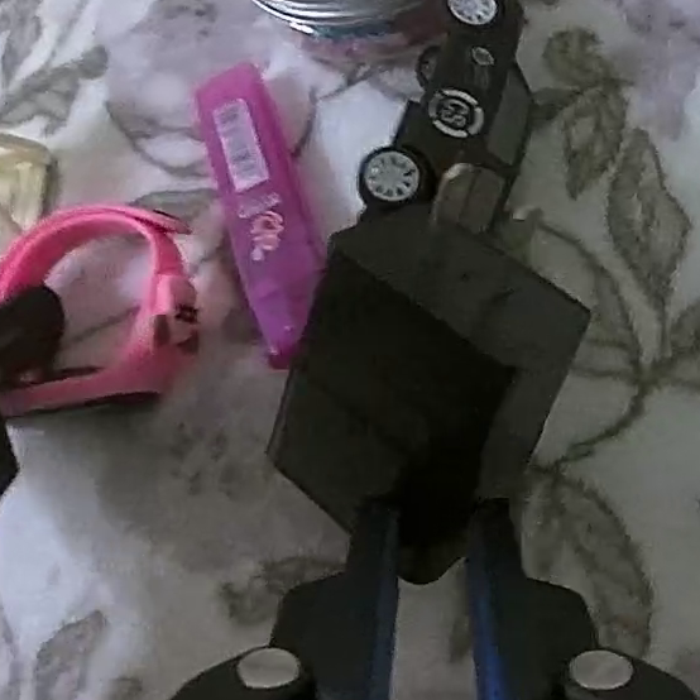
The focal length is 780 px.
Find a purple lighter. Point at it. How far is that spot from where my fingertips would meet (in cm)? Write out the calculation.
Where the fingertips would meet: pixel (427, 528), depth ≈ 12.9 cm
Purple lighter: pixel (271, 231), depth ≈ 17.1 cm
Forward = object depth − fingertip depth = 17.1 − 12.9 = 4.2 cm
Right of the fingertips ≈ -3.5 cm
Down from the fingertips ≈ -5.5 cm
Straight-line distance = √(forward² + right² + down²) = √(4.2² + (-3.5)² + (-5.5)²) = 7.8 cm
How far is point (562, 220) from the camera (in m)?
0.17
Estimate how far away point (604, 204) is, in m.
0.17
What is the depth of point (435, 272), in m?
0.12
